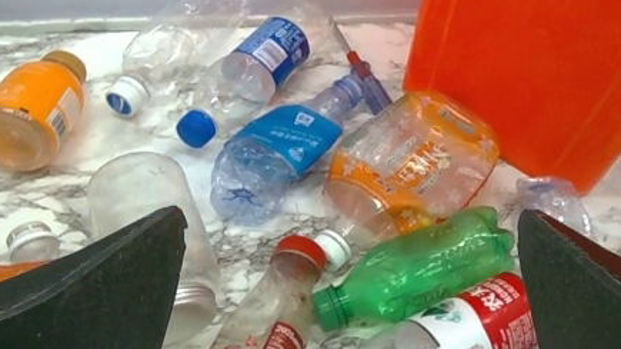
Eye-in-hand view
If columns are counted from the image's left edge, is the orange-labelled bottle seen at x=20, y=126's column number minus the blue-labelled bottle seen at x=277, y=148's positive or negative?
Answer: negative
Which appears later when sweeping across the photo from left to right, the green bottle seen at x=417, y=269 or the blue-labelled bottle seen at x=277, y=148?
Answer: the green bottle
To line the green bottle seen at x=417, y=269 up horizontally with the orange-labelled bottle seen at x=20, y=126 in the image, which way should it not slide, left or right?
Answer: right
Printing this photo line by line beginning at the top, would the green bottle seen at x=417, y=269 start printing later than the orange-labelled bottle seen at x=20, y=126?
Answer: yes
